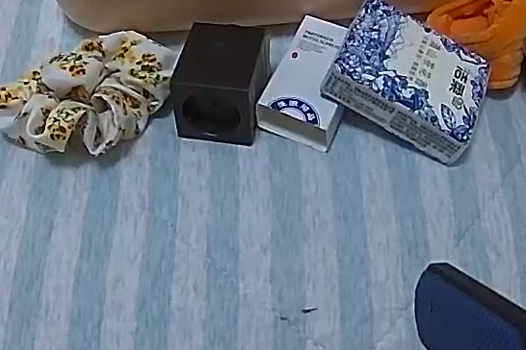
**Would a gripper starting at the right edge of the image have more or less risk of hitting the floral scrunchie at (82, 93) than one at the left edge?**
Less

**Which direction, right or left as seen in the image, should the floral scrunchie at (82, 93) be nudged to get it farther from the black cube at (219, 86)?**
Left

